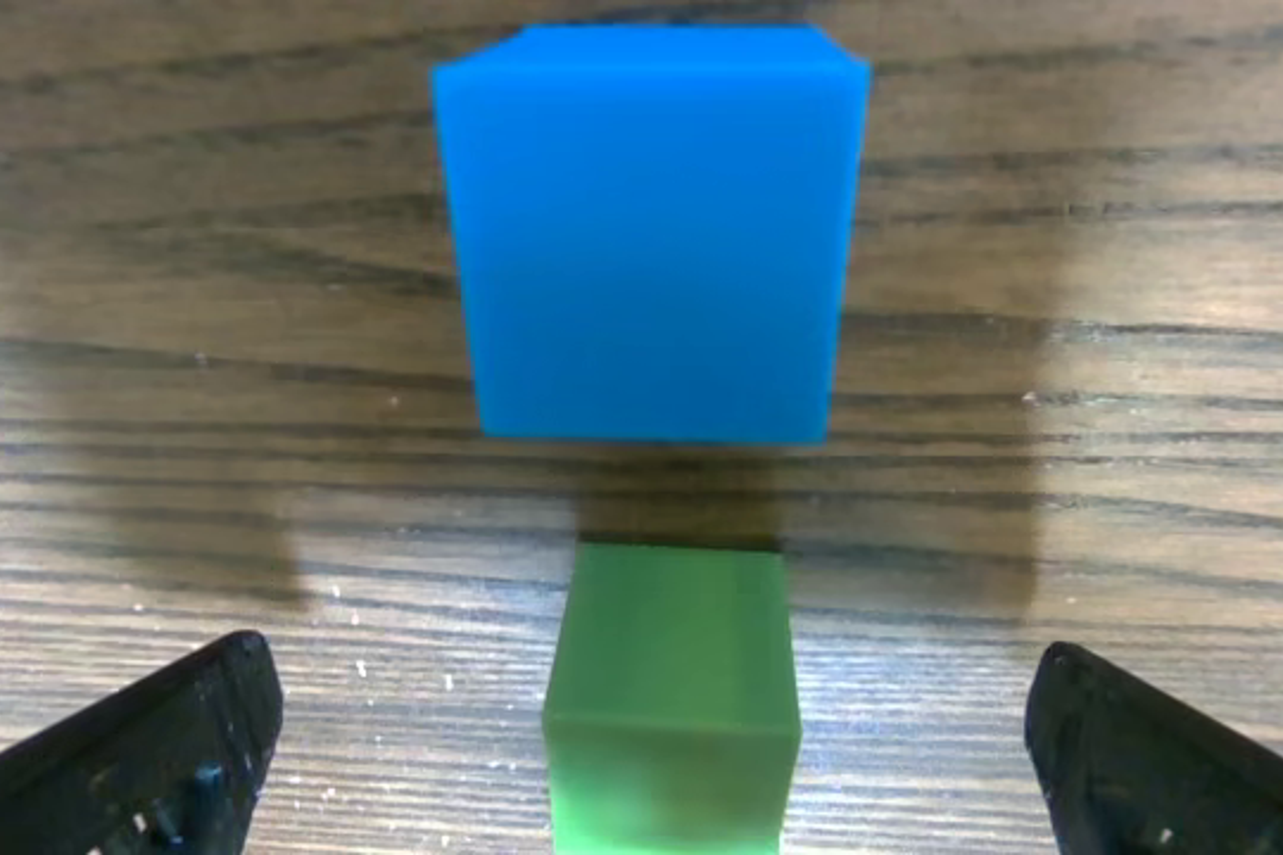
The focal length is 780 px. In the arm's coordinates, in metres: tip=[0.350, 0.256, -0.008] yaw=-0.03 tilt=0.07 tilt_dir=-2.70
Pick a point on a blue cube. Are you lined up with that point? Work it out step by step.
Blue cube: pixel (654, 143)
Spot straight below the gripper: (650, 674)
Offset right in the picture: about 0.001 m
Offset up in the picture: about 0.068 m
Picture right, in the arm's axes = (cos(yaw), sin(yaw)) = (cos(-0.03), sin(-0.03)) = (1.000, -0.030)
Picture up, in the arm's axes = (-sin(yaw), cos(yaw)) = (0.030, 1.000)
Move = offset right * picture right + offset up * picture up = 0.001 * (1.000, -0.030) + 0.068 * (0.030, 1.000) = (0.003, 0.068) m
Target = tip + move = (0.350, 0.256) + (0.003, 0.068) = (0.353, 0.324) m
Distance to move = sqrt(0.003^2 + 0.068^2) = 0.068 m
Lined up (within 0.02 m)? 0.068 >= 0.02, so no
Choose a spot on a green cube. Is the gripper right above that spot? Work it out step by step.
Green cube: pixel (675, 697)
Spot straight below the gripper: (650, 674)
Offset right in the picture: about 0.004 m
Offset up in the picture: about 0.013 m (measured parallel to the ground, though from here the point appears below the landing spot)
Picture right, in the arm's axes = (cos(yaw), sin(yaw)) = (cos(-0.03), sin(-0.03)) = (1.000, -0.030)
Picture up, in the arm's axes = (-sin(yaw), cos(yaw)) = (0.030, 1.000)
Move = offset right * picture right + offset up * picture up = 0.004 * (1.000, -0.030) + 0.013 * (0.030, 1.000) = (0.004, 0.013) m
Target = tip + move = (0.350, 0.256) + (0.004, 0.013) = (0.354, 0.269) m
Distance to move = sqrt(0.004^2 + 0.013^2) = 0.014 m
Lined up (within 0.02 m)? 0.014 < 0.02, so yes
